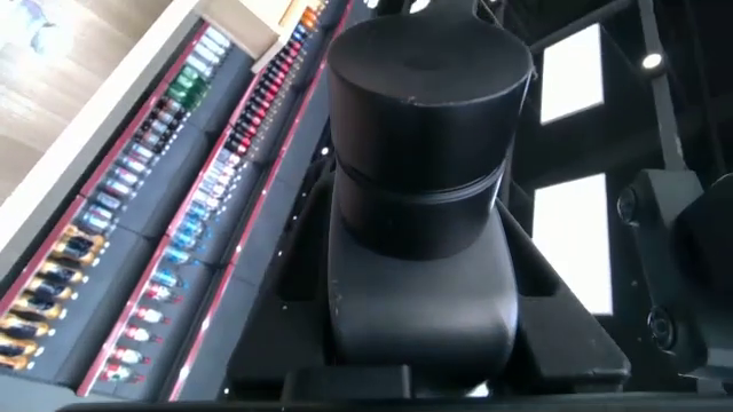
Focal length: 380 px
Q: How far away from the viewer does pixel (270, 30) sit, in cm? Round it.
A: 87
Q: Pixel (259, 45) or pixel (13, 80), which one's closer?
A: pixel (13, 80)
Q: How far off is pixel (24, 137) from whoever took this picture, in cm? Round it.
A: 54
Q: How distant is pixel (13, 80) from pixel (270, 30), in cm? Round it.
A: 49
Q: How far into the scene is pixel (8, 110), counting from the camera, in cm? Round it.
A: 53
